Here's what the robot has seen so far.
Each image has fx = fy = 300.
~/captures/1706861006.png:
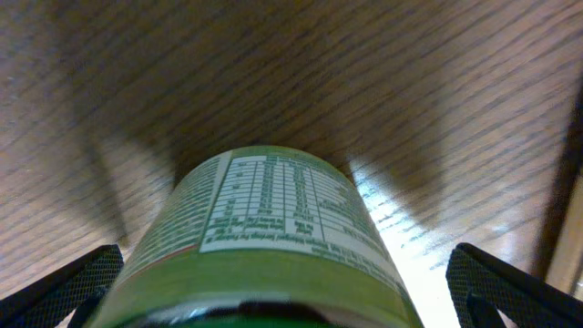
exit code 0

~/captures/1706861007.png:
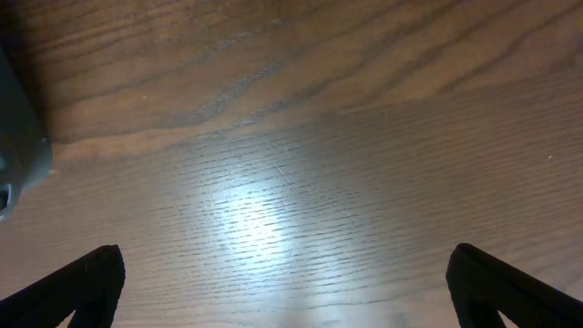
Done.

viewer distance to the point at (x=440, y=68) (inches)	7.3
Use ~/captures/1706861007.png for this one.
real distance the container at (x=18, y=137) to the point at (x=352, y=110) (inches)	8.6
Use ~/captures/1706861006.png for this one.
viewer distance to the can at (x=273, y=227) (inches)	2.2
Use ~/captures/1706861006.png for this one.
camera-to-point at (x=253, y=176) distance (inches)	2.9
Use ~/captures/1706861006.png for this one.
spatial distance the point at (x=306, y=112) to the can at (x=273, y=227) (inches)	1.7
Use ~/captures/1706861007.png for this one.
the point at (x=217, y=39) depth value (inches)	7.4
